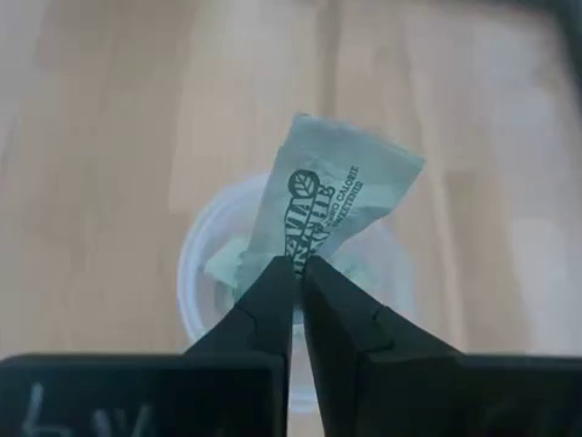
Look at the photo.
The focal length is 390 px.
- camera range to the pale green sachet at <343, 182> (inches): 4.0
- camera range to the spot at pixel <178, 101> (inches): 10.1
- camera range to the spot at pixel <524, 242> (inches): 12.1
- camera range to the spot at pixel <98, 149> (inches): 8.9
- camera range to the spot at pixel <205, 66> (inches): 10.8
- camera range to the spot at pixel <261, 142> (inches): 10.5
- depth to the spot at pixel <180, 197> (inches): 9.1
